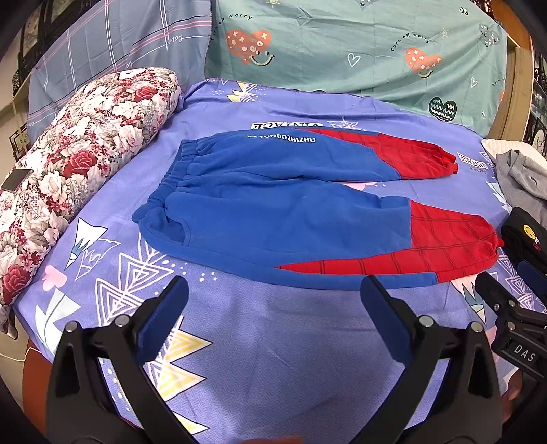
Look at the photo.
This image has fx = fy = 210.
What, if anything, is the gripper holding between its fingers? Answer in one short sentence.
The gripper isn't holding anything.
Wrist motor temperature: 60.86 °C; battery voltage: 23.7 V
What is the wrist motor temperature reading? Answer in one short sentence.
The wrist motor temperature is 60.86 °C.
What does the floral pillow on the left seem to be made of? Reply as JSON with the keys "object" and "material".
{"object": "floral pillow", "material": "fabric"}
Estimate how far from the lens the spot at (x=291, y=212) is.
The camera is 27.8 cm from the spot at (x=291, y=212).
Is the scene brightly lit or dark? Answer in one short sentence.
The scene is brightly lit.
